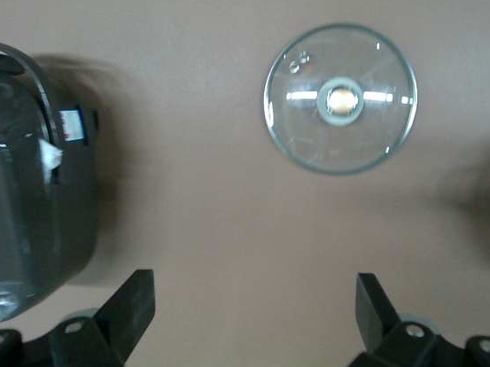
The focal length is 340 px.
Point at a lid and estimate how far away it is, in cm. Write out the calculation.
Location: (340, 102)
Edges: (264, 98), (416, 98)
Size in the image = 416 − 264 = 152 px
True size ≈ 24.2 cm
Distance = focal length × true size / size in the image = 340 × 24.2 / 152 = 54.1 cm
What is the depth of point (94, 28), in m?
0.563
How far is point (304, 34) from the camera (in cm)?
53.9
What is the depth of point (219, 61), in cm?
55.7
